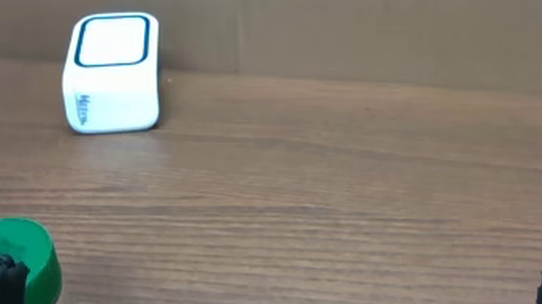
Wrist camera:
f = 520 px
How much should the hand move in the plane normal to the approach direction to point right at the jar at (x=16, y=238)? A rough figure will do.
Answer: left 14 centimeters / down 10 centimeters
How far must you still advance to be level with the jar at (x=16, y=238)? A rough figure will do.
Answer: approx. 13 centimeters
